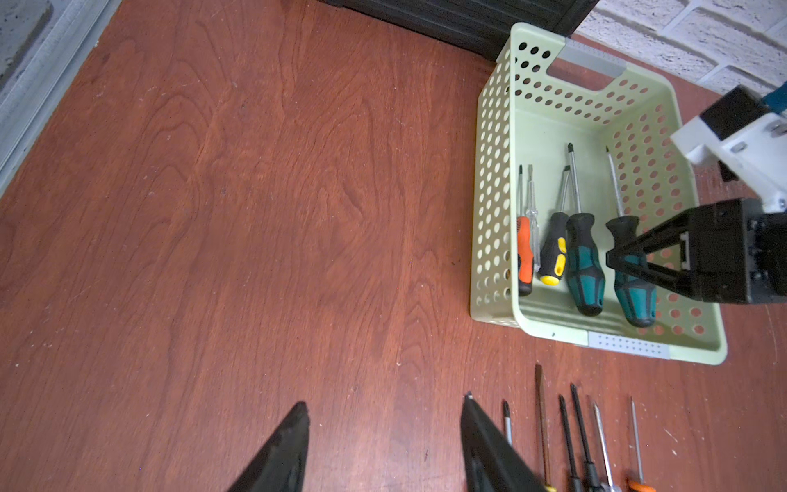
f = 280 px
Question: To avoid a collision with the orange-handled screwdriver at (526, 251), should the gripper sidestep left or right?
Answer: left

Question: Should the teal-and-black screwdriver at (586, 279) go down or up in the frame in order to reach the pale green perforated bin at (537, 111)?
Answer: up

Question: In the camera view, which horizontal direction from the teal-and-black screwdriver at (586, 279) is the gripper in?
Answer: left

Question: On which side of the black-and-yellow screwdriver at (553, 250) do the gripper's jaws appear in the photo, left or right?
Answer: left

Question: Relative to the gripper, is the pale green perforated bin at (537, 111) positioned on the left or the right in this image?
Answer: right

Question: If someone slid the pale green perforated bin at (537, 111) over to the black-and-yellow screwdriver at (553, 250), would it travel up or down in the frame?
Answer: down

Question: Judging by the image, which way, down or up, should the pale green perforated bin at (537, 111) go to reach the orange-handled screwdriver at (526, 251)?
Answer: down

